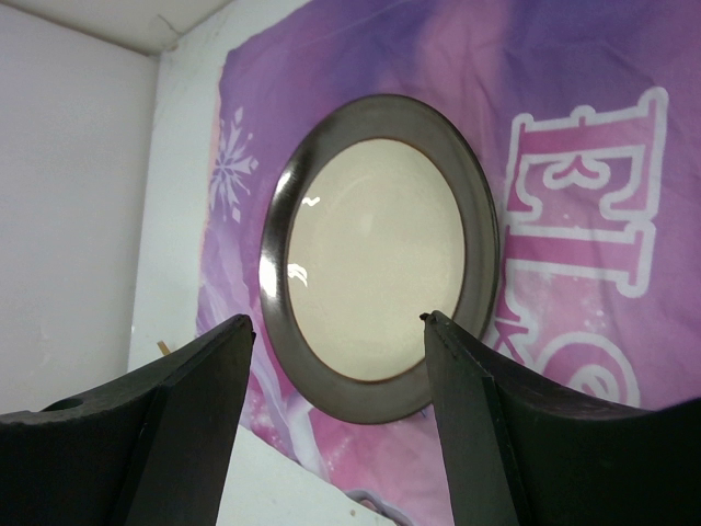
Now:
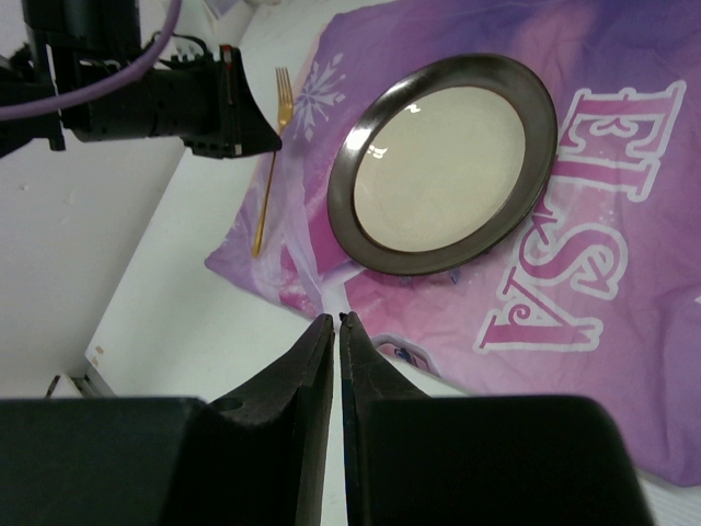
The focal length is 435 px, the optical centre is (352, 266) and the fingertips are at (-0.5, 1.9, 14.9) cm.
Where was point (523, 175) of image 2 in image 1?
[468, 266]
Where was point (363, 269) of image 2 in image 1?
[315, 406]
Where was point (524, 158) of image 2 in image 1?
[464, 239]
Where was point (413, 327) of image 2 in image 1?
[389, 481]
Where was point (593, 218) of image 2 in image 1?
[576, 324]
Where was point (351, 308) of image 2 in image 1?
[319, 452]
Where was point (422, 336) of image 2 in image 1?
[401, 498]
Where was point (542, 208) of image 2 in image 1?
[505, 311]
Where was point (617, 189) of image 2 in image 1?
[600, 275]
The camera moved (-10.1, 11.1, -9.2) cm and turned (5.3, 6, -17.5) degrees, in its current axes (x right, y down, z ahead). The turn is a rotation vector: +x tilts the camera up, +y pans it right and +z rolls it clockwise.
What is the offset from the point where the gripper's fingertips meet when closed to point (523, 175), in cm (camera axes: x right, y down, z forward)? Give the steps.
In image 1: (468, 266)
Lens distortion: small
Without the rotation = (468, 266) rotated by (-5.3, -6, 17.5) degrees = (410, 333)
Disparity in y = 333 - 175 = 158 px
Pixels from centre = 333 - 266 = 67 px
Depth = (focal length * move down - pixels from centre * move ahead) / disparity = (435 * 11.1 - 67 * (-9.2)) / 158 = (4828.5 - (-616.4)) / 158 = 5444.9 / 158 = 34.5 cm
Right of the camera = (x - centre x) * depth / focal length = (523 - 352) * 34.5 / 435 = 13.6 cm
Down from the camera = (y - centre y) * depth / focal length = (175 - 266) * 34.5 / 435 = -7.2 cm
From the fingertips = (right, down, depth) - fingertips = (13.6, -7.2, 34.5) - (-0.5, 1.9, 14.9) = (14.1, -9.1, 19.6) cm
Would closing now pinch that exact spot? no
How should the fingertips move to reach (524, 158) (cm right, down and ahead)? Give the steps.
In image 1: (464, 239)
Lens distortion: small
Without the rotation = (464, 239) rotated by (-5.3, -6, 17.5) degrees = (414, 306)
Disparity in y = 306 - 158 = 148 px
Pixels from centre = 306 - 266 = 40 px
Depth = (focal length * move down - pixels from centre * move ahead) / disparity = (435 * 11.1 - 40 * (-9.2)) / 148 = (4828.5 - (-368)) / 148 = 5196.5 / 148 = 35.1 cm
Right of the camera = (x - centre x) * depth / focal length = (524 - 352) * 35.1 / 435 = 13.9 cm
Down from the camera = (y - centre y) * depth / focal length = (158 - 266) * 35.1 / 435 = -8.7 cm
From the fingertips = (right, down, depth) - fingertips = (13.9, -8.7, 35.1) - (-0.5, 1.9, 14.9) = (14.4, -10.6, 20.2) cm
Would closing now pinch that exact spot? no
